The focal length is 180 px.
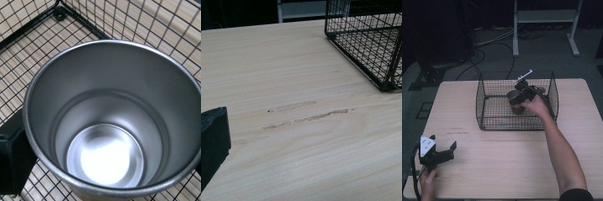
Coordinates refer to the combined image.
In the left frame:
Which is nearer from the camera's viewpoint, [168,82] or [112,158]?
[168,82]

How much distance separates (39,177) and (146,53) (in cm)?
13.9

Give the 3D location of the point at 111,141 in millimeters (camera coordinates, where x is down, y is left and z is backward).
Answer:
(28, -8, -128)

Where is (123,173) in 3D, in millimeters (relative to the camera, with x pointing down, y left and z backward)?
(44, -14, -109)

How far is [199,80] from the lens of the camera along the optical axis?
0.646 ft

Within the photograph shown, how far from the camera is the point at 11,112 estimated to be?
0.589 feet

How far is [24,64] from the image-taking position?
19.9 centimetres

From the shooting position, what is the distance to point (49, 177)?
6.21 inches

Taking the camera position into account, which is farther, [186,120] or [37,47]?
[37,47]

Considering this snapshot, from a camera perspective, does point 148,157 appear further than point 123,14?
No

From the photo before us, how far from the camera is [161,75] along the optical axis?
89mm

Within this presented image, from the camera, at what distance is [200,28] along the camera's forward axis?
0.725 feet

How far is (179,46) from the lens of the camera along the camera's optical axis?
0.21 m

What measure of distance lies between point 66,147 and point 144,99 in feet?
0.19

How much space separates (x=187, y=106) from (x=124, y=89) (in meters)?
0.04

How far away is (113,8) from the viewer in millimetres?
230

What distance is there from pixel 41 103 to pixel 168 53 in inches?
6.80
